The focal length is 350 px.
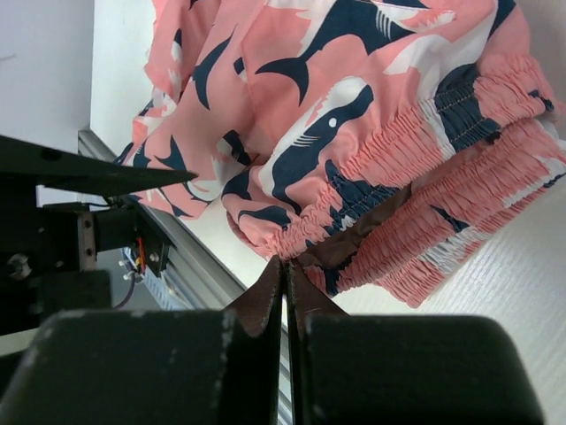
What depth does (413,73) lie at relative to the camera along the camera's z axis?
15.7 centimetres

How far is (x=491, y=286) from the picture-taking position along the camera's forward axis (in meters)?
0.22

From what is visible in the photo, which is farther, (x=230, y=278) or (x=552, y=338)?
(x=230, y=278)

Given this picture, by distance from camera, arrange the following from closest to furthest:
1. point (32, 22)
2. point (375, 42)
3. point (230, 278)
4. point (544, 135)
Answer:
point (544, 135)
point (375, 42)
point (230, 278)
point (32, 22)

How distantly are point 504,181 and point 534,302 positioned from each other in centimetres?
8.6

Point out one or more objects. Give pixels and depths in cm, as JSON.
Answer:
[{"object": "gathered elastic waistband", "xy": [398, 159], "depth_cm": 16.1}]

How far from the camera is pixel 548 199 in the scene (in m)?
0.19

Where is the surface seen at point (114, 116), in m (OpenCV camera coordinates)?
(-0.290, -0.174, 0.586)

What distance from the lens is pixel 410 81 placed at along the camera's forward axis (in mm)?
158

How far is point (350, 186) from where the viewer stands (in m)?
0.17

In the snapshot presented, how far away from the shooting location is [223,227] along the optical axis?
415 mm

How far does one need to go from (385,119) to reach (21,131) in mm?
730

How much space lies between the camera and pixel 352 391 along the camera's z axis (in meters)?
0.04

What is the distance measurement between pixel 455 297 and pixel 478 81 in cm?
13.9

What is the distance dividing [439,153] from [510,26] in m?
0.07

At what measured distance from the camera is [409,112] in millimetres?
158

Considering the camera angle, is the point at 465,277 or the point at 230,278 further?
the point at 230,278

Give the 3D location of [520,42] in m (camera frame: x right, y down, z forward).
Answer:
(0.108, -0.083, 0.163)
